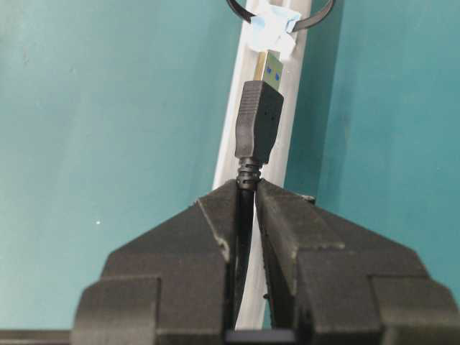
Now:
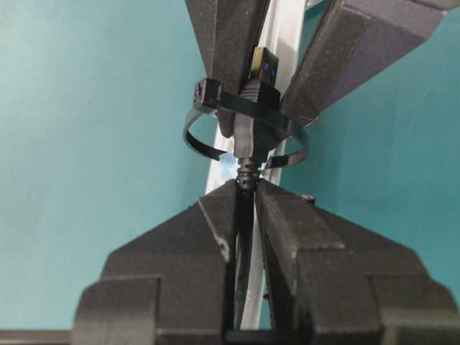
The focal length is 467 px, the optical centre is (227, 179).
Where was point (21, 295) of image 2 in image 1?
[71, 155]
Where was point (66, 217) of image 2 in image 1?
[111, 90]
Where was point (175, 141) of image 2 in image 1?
[210, 28]
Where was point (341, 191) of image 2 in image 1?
[360, 76]
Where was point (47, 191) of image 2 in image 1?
[94, 67]
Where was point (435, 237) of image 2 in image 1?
[447, 119]
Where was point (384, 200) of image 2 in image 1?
[400, 85]
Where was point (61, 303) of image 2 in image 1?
[107, 163]
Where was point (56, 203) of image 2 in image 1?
[102, 78]
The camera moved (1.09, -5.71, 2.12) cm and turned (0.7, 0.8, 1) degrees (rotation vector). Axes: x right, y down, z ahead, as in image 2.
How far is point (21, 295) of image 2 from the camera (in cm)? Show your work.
Same point in image 1: (71, 155)
Lens distortion: small
Corrected for the turn = (71, 155) rotated by (-0.7, -0.8, -1) degrees = (63, 163)
Disparity in y = 163 − 295 = -132 px
Pixels from centre = 163 − 179 = -16 px
Depth = (focal length × move down − pixels from centre × move ahead) ÷ disparity = (467 × (-5.71) − (-16) × 2.12) ÷ (-132) = (-2666.57 − (-33.92)) ÷ (-132) = -2632.65 ÷ (-132) = 19.9 cm
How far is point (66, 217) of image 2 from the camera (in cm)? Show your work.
Same point in image 1: (111, 90)
Lens distortion: small
Corrected for the turn = (111, 90) rotated by (-0.7, -0.8, -1) degrees = (103, 98)
Disparity in y = 98 − 217 = -119 px
Pixels from centre = 98 − 179 = -81 px
Depth = (focal length × move down − pixels from centre × move ahead) ÷ disparity = (467 × (-5.71) − (-81) × 2.12) ÷ (-119) = (-2666.57 − (-171.72)) ÷ (-119) = -2494.85 ÷ (-119) = 21.0 cm
